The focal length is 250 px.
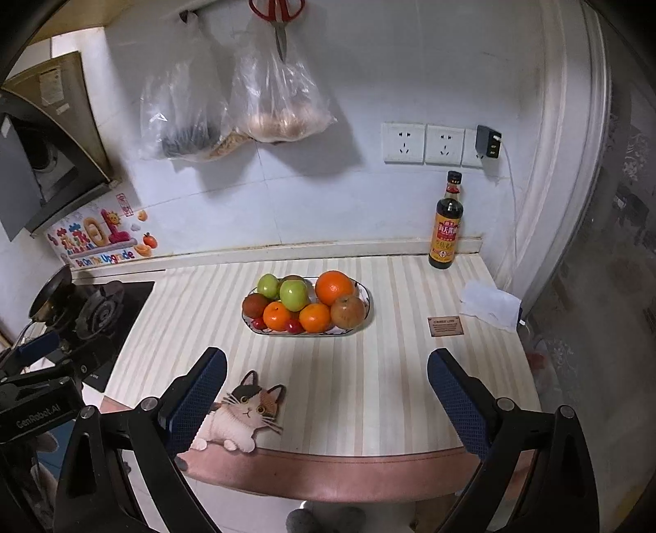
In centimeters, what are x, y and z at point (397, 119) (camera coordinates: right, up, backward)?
(13.7, 31.0, -41.1)

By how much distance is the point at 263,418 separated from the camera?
0.383 m

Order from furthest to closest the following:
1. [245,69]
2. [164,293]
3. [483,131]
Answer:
1. [164,293]
2. [483,131]
3. [245,69]

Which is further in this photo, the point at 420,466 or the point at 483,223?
the point at 483,223

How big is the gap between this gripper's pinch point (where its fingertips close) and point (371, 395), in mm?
324

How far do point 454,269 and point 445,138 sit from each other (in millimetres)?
321

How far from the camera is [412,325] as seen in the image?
19.29 inches

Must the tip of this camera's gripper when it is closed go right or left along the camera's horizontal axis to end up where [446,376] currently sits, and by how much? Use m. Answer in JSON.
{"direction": "right", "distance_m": 0.049}

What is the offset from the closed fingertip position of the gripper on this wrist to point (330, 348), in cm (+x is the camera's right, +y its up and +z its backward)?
(0.5, -9.8, -34.6)

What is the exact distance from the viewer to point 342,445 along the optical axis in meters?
0.340

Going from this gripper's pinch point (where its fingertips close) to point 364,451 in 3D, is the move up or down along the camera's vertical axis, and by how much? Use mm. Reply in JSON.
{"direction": "down", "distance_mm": 235}

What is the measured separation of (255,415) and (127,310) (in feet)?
1.821

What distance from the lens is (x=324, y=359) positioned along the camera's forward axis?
1.503ft

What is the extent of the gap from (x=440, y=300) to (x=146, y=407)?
55.8 cm

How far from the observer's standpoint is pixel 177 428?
63 mm

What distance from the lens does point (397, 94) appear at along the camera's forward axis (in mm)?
372

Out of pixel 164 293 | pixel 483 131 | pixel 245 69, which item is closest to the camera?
pixel 245 69

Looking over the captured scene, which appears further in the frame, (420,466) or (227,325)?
(227,325)

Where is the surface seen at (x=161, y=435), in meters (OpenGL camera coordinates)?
(-0.053, -0.050, -0.056)

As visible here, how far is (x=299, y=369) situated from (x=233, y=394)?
13.7cm

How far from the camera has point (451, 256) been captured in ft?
1.859

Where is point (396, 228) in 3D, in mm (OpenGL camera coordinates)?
(171, 124, -601)

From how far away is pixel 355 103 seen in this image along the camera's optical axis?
393mm

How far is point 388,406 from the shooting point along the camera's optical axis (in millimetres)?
379

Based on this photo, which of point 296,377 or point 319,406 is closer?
point 319,406

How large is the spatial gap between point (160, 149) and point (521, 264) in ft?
2.609

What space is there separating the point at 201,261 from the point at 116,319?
1.112ft
